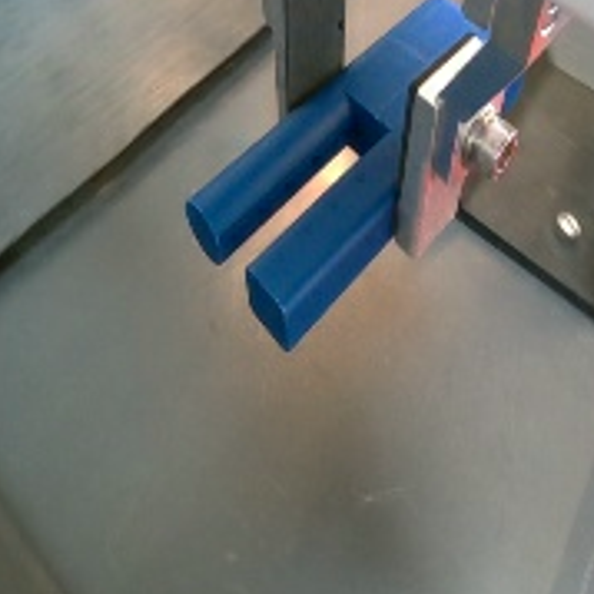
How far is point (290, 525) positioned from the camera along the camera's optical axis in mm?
194

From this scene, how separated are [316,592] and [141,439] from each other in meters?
0.08

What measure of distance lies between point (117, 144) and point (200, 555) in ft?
0.51

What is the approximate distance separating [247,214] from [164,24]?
0.564 feet

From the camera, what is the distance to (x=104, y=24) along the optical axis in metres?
0.26

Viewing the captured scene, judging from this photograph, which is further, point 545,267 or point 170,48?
point 170,48

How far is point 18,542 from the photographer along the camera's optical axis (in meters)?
0.18

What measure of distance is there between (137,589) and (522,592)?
0.14m

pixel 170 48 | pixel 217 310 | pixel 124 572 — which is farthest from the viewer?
pixel 170 48

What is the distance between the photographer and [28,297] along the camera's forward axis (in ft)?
0.78

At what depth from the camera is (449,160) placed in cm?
12.0

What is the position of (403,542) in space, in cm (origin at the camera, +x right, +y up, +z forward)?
(3.9, -6.8, 19.2)

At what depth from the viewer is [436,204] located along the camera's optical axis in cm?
13.1

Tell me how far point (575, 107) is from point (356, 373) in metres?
0.19

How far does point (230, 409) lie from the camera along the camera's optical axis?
0.704 ft

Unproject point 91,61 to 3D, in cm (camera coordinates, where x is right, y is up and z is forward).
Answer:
(-10.1, 8.7, 25.7)

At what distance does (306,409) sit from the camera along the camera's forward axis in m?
0.21

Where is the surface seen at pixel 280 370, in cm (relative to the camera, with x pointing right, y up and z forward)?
(-0.7, -2.3, 22.2)

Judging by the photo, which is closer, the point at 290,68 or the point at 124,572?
the point at 290,68

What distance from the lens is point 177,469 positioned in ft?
0.67

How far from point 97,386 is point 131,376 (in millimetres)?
13

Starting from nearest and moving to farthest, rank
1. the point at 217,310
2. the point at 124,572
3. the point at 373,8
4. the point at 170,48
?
the point at 124,572 → the point at 217,310 → the point at 170,48 → the point at 373,8
